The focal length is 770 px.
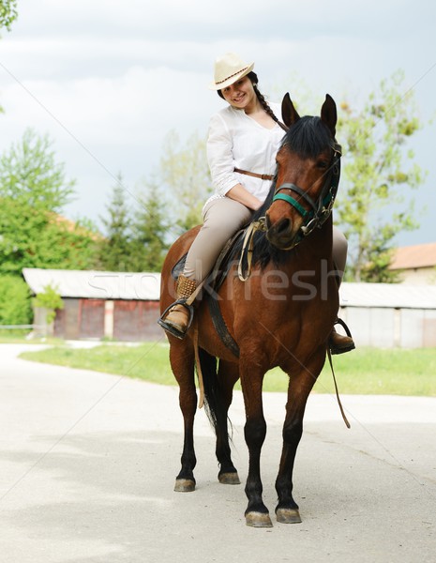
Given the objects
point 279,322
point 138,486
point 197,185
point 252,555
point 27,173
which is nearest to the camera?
point 252,555

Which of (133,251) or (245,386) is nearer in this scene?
(245,386)

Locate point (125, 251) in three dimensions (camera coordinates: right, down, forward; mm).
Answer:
(-7325, -2405, 60594)

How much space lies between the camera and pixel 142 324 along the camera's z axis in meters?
46.5

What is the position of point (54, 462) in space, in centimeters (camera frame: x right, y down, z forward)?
(-150, 166, 704)

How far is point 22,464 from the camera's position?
687cm

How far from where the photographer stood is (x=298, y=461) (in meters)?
7.30

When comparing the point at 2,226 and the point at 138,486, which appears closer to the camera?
the point at 138,486

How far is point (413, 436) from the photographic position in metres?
9.09

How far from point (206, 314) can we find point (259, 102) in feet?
5.64

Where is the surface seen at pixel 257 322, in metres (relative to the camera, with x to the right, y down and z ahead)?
(0.27, 0.28, 5.21)

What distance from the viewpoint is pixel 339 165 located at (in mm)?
5078

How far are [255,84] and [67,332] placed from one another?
41.8 metres

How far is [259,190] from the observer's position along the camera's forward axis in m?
5.97

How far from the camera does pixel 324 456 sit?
7594mm

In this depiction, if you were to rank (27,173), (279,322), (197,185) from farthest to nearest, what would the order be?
(27,173), (197,185), (279,322)

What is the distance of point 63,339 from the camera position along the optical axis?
4581 cm

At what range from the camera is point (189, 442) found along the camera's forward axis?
21.1 feet

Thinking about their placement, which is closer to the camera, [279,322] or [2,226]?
[279,322]

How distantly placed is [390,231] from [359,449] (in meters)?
40.9

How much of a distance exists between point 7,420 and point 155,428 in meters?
1.95

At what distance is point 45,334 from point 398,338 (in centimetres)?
2134

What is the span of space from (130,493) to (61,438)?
2.81 metres
